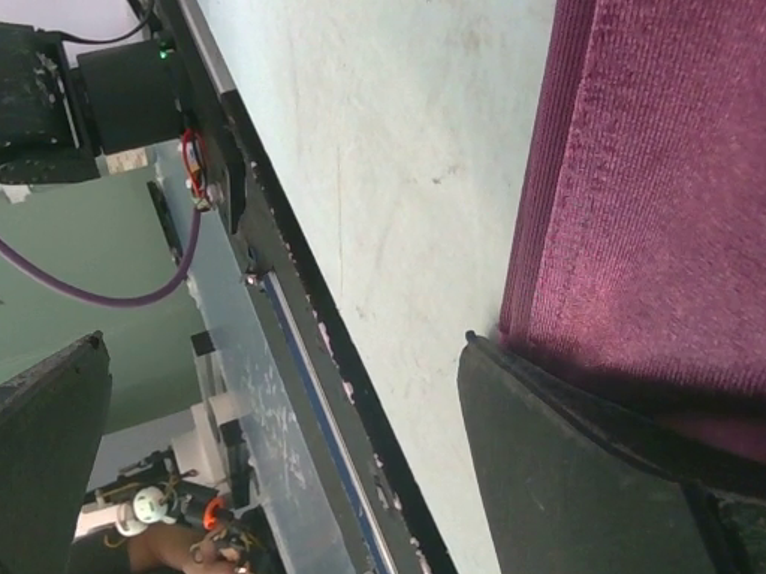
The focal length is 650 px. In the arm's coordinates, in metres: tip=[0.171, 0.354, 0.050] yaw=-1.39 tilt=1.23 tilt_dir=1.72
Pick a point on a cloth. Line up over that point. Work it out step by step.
Cloth: at (715, 295)
Where the gripper would land: (452, 295)
Gap right in the picture: about 0.051 m
Gap up in the picture: about 0.062 m
Picture right, in the arm's axes = (cos(yaw), sin(yaw)) = (cos(-1.39), sin(-1.39)) = (0.180, -0.984)
Picture up, in the arm's axes = (-sin(yaw), cos(yaw)) = (0.984, 0.180)
Move = gap right * picture right + gap up * picture up = 0.051 * (0.180, -0.984) + 0.062 * (0.984, 0.180) = (0.070, -0.039) m
Target = tip + move = (0.171, 0.354) + (0.070, -0.039) = (0.241, 0.315) m
Distance to move = sqrt(0.070^2 + (-0.039)^2) = 0.080 m
Lined up before the move (within 0.02 m)? 0.080 >= 0.02, so no
